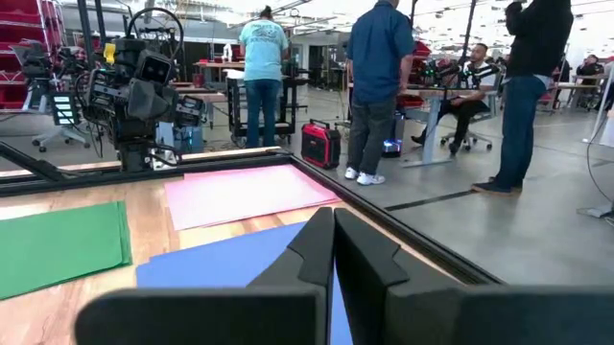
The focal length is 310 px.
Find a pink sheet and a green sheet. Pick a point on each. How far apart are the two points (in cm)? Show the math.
Pink sheet: pixel (218, 196), depth ~ 60.9 cm
Green sheet: pixel (60, 244), depth ~ 43.1 cm
Offset across the image ~ 18.0 cm
Depth offset = 60.9 - 43.1 = 17.8 cm
Total distance = sqrt(offset across the image**2 + depth offset**2) = sqrt(18.0**2 + 17.8**2) = 25.3 cm
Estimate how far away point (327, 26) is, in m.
4.554
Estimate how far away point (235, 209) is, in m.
0.561
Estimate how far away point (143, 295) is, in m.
0.033
